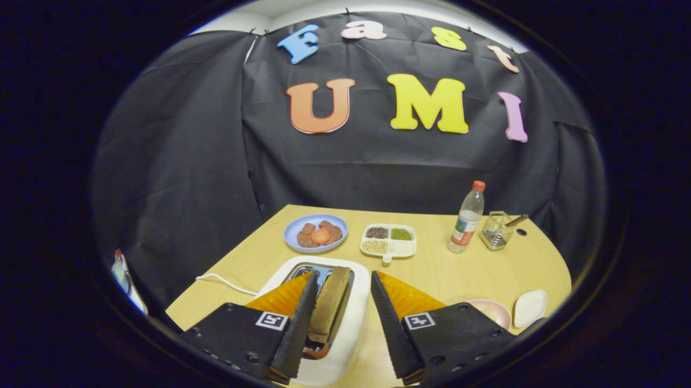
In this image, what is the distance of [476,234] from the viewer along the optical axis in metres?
0.48

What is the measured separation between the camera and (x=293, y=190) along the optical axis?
82.3 centimetres

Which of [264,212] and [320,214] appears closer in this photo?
[320,214]

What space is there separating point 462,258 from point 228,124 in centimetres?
111.2

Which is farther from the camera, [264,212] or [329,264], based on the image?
[264,212]

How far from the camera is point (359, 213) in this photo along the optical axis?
26.81 inches

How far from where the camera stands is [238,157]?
71.2 centimetres

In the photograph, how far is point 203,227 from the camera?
22.45 inches

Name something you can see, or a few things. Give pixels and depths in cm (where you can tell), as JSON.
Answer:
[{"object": "bottle", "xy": [467, 219], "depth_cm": 37.0}, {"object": "white cord", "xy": [224, 281]}, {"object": "wire basket", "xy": [496, 230]}, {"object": "bread", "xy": [331, 301]}, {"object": "blue plate", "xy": [316, 233], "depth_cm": 51.1}, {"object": "white toaster", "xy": [345, 334]}]

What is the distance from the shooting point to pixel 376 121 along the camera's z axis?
65.9 centimetres

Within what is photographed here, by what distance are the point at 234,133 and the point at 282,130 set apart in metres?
0.26

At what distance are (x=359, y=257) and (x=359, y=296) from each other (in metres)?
0.29

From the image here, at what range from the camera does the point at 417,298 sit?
8.9 cm

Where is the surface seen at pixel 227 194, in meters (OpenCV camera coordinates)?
(-0.594, -0.014, 0.688)

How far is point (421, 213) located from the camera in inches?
30.12

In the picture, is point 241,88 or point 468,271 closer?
point 468,271

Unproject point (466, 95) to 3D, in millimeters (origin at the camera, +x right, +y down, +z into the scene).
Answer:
(531, -537, 518)

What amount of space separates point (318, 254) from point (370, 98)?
0.71 m
